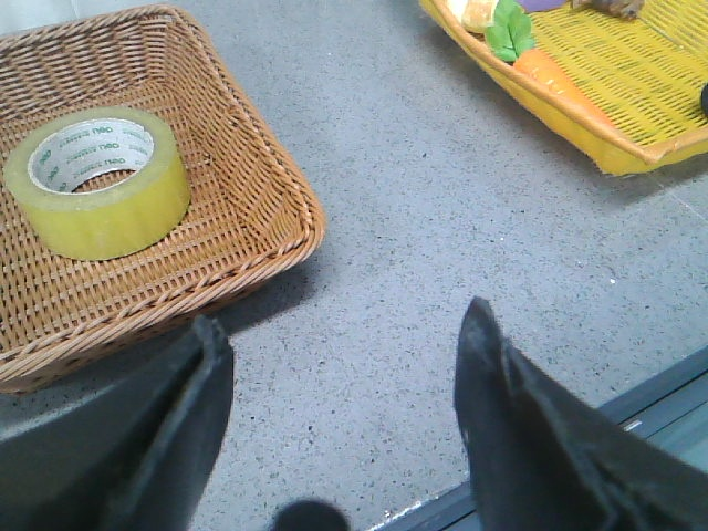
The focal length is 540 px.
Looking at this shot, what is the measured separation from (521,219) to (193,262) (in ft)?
0.81

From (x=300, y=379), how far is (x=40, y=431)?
0.884 ft

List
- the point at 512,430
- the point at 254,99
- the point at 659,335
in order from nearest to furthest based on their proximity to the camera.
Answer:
the point at 512,430 < the point at 659,335 < the point at 254,99

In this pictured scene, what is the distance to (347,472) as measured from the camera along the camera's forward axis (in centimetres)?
29.7

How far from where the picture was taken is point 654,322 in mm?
360

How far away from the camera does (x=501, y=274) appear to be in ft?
1.27

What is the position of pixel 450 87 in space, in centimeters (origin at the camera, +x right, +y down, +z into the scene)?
(9.5, -15.2, 54.1)

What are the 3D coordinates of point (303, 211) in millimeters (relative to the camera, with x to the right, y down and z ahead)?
(-32, -18, 333)

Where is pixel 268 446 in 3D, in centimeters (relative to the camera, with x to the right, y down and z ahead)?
(-4.9, 11.5, 30.6)

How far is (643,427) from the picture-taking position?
314 millimetres

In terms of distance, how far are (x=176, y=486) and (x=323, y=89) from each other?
1.619ft

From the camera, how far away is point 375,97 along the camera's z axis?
53.1 centimetres

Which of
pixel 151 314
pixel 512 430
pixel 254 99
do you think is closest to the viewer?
pixel 512 430

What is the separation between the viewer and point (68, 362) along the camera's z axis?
11.72 inches

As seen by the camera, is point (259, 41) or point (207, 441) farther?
point (259, 41)

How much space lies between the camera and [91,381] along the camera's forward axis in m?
0.33

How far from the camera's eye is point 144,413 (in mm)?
77

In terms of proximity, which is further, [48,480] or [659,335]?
[659,335]

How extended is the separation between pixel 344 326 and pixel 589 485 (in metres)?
0.29

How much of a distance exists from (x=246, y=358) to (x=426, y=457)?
0.12 meters

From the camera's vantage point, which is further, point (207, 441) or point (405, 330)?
point (405, 330)

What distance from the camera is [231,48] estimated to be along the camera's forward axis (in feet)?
1.94

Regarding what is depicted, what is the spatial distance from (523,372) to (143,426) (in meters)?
0.06
